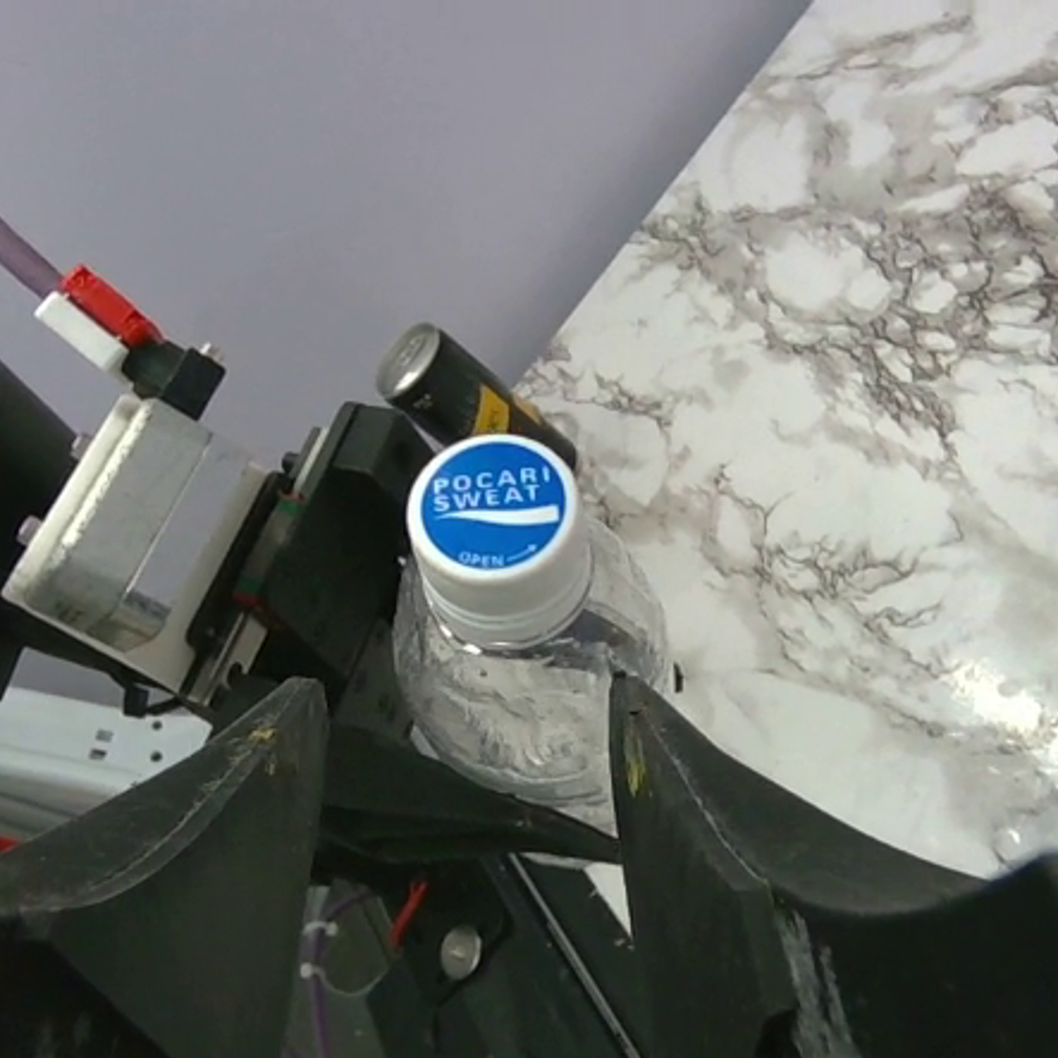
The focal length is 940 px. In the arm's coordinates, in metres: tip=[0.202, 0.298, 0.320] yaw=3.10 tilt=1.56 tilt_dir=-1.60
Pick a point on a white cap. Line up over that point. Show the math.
White cap: at (493, 507)
Where the gripper would land: (1054, 1040)
Offset right in the image: about 0.013 m (measured parallel to the ground, though from here the point appears left of the landing spot)
Offset up in the image: about 0.029 m
Image right, in the arm's axes = (cos(yaw), sin(yaw)) = (cos(3.10), sin(3.10)) = (-0.999, 0.042)
Image up, in the arm's axes = (-sin(yaw), cos(yaw)) = (-0.042, -0.999)
Move = offset right * image right + offset up * image up = 0.013 * (-0.999, 0.042) + 0.029 * (-0.042, -0.999) = (-0.014, -0.028) m
Target = tip + move = (0.202, 0.298) + (-0.014, -0.028) = (0.188, 0.270) m
Length of the move = sqrt((-0.014)^2 + (-0.028)^2) = 0.031 m
Lined up before the move (within 0.02 m)? 0.031 >= 0.02, so no
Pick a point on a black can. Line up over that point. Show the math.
Black can: at (431, 380)
Where the gripper would land: (1054, 1040)
Offset right in the image: about -0.183 m
Offset up in the image: about 0.371 m
Image right, in the arm's axes = (cos(yaw), sin(yaw)) = (cos(3.10), sin(3.10)) = (-0.999, 0.042)
Image up, in the arm's axes = (-sin(yaw), cos(yaw)) = (-0.042, -0.999)
Move = offset right * image right + offset up * image up = -0.183 * (-0.999, 0.042) + 0.371 * (-0.042, -0.999) = (0.167, -0.378) m
Target = tip + move = (0.202, 0.298) + (0.167, -0.378) = (0.369, -0.080) m
Length of the move = sqrt(0.167^2 + (-0.378)^2) = 0.413 m
Lined up before the move (within 0.02 m)? 0.413 >= 0.02, so no
